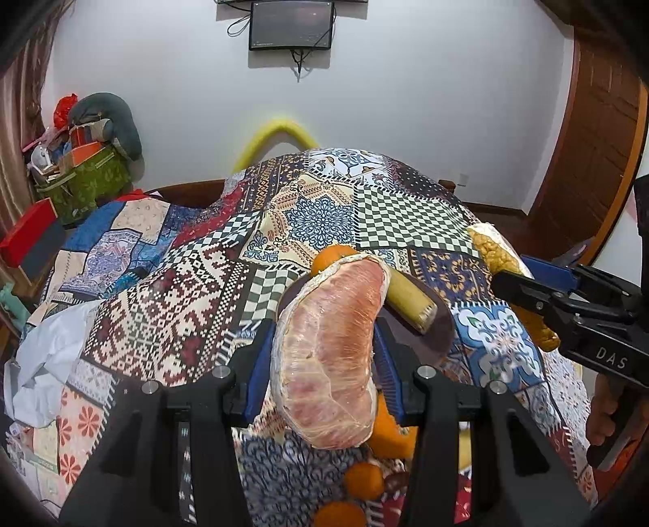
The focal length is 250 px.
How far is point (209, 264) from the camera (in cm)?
29.8
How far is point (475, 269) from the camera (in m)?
0.337
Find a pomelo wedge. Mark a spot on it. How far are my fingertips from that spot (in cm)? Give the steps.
Where the fingertips would meet: at (324, 326), depth ≈ 13.1 cm
Pomelo wedge: at (329, 357), depth ≈ 9.3 cm
Ahead = object depth - fingertip depth = 9.3 - 13.1 = -3.8 cm
Right of the fingertips ≈ 0.2 cm
Down from the fingertips ≈ 0.3 cm
Straight-line distance = √(ahead² + right² + down²) = √((-3.8)² + 0.2² + 0.3²) = 3.8 cm
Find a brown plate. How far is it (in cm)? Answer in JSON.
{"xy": [440, 337], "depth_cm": 23.3}
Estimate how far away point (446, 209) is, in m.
0.492
